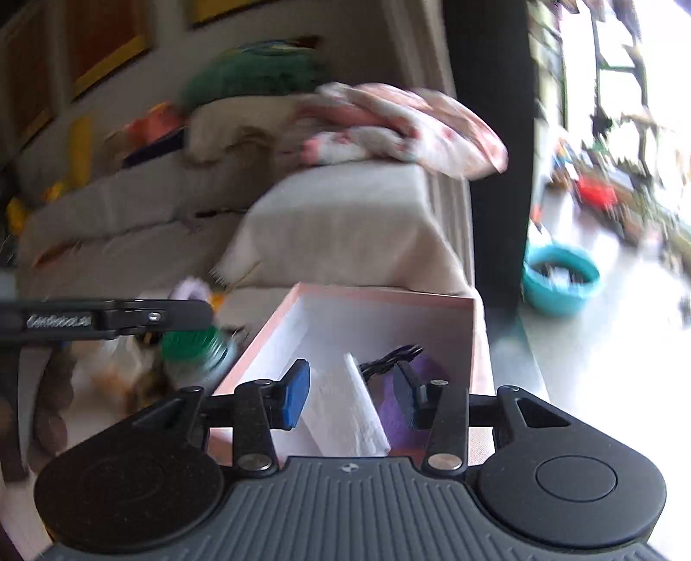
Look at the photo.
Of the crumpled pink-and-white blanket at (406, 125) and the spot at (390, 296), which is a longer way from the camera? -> crumpled pink-and-white blanket at (406, 125)
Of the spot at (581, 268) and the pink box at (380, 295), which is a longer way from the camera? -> spot at (581, 268)
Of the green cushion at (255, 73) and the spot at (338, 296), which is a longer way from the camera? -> green cushion at (255, 73)
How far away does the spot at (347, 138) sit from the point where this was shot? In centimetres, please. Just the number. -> 49.2
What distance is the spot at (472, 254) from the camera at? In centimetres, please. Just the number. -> 88.3
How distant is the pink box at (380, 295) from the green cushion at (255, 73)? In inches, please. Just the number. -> 33.3
